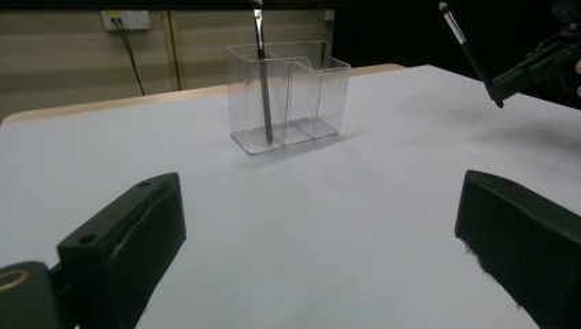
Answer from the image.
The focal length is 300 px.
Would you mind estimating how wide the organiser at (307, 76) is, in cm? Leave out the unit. 13.0
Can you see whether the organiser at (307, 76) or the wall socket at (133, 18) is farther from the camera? wall socket
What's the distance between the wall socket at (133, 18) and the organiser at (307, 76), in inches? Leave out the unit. 49.1
